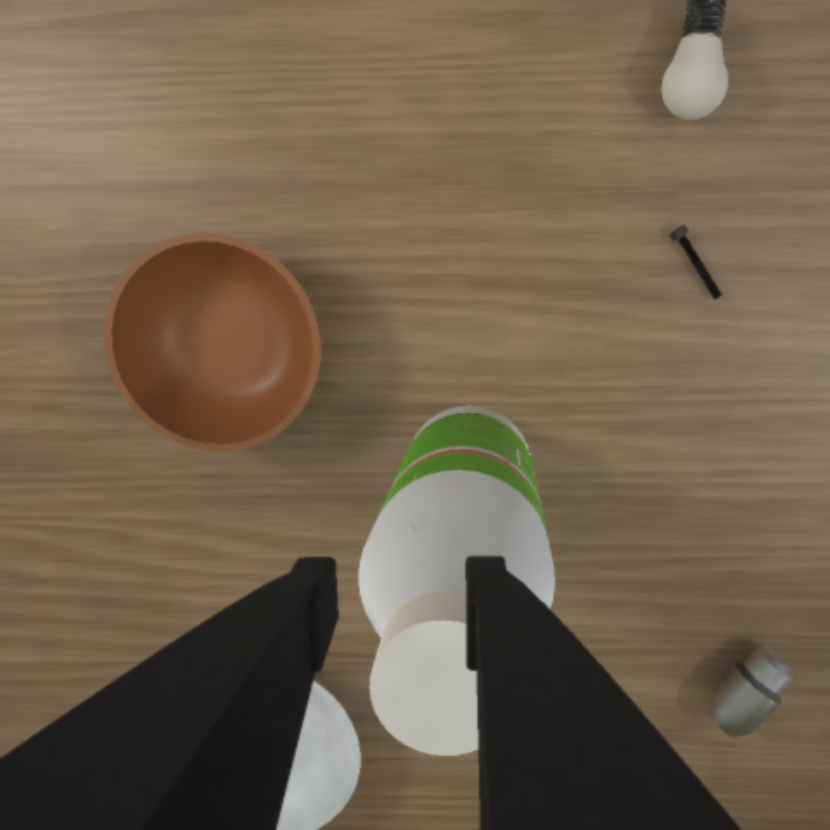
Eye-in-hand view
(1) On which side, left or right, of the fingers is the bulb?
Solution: right
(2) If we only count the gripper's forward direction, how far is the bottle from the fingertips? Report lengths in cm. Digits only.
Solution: 4.8
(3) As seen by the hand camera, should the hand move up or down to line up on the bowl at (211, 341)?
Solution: up
